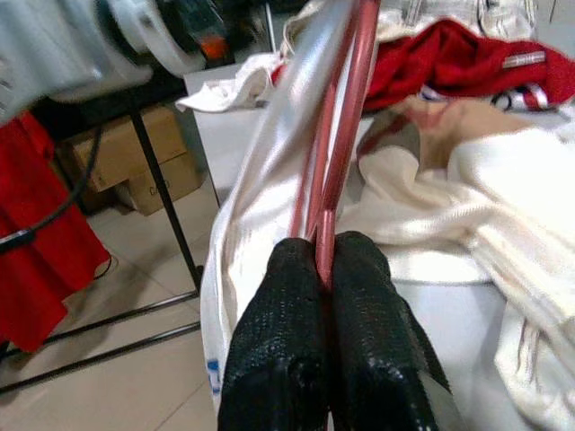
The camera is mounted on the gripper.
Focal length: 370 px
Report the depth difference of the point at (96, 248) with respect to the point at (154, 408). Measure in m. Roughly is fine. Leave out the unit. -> 0.18
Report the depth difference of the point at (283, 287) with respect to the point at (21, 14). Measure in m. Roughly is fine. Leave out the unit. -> -0.09
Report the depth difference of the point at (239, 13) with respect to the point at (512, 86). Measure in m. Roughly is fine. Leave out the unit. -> -0.19
